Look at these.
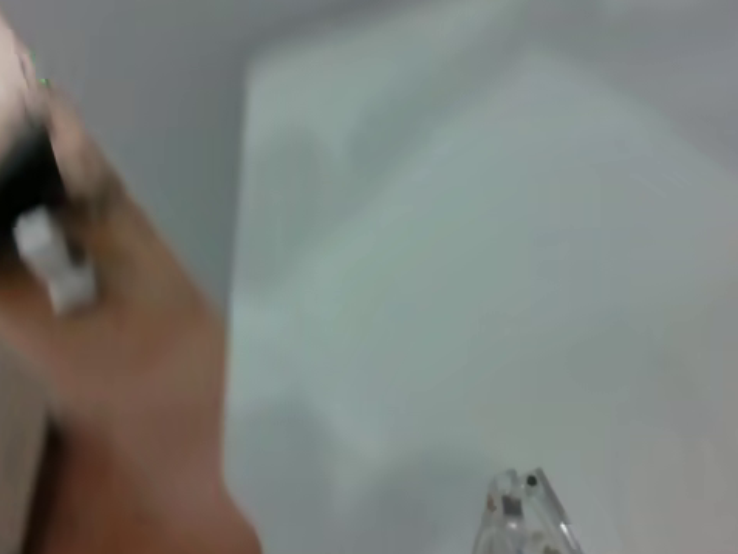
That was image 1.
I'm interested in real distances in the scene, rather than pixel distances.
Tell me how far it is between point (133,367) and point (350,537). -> 108.7 centimetres or so.
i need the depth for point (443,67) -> Approximately 61.9 centimetres.
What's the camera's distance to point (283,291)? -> Roughly 51.1 centimetres.
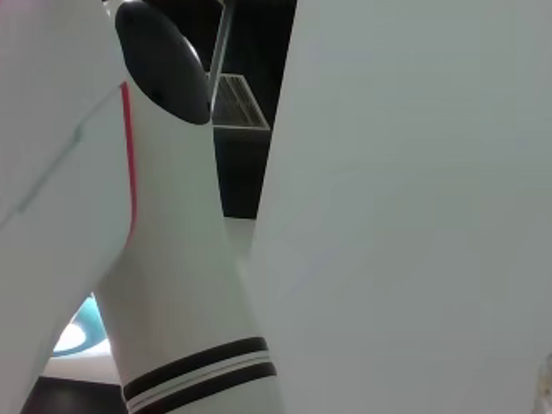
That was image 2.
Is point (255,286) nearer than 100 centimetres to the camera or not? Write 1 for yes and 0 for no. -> 1
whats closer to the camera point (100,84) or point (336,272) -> Pretty sure it's point (100,84).
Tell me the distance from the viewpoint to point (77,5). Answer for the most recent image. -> It's 34.0 centimetres away.
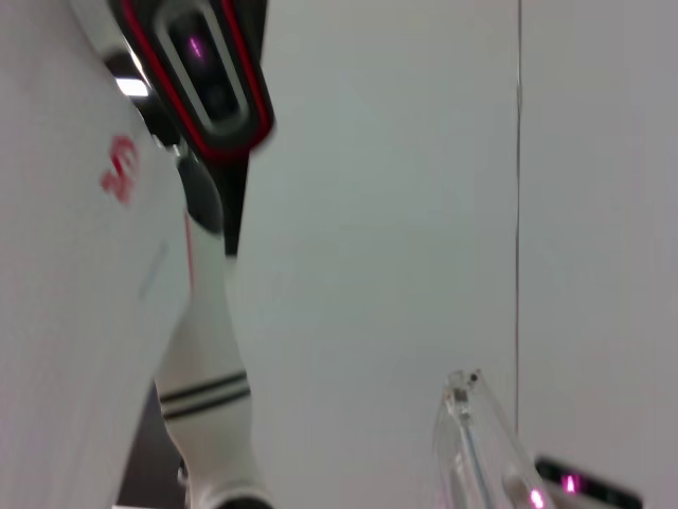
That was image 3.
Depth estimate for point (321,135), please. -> It's about 92.2 centimetres away.
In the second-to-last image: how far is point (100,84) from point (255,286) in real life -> It's about 48.6 centimetres.
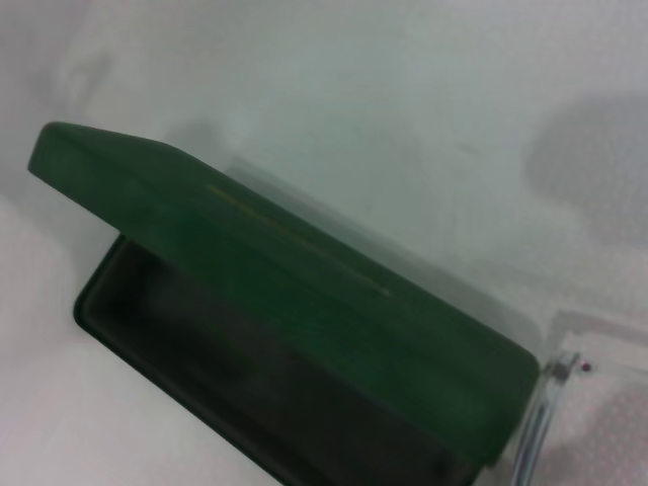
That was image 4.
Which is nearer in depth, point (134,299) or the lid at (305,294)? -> The lid at (305,294) sits closer.
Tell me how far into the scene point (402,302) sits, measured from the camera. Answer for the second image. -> It's about 81.7 centimetres away.
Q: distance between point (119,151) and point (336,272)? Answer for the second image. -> I'd say 45.0 centimetres.
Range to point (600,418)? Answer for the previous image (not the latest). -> The camera is 81.4 centimetres from point (600,418).
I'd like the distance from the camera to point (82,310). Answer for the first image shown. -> The camera is 155.1 centimetres from point (82,310).
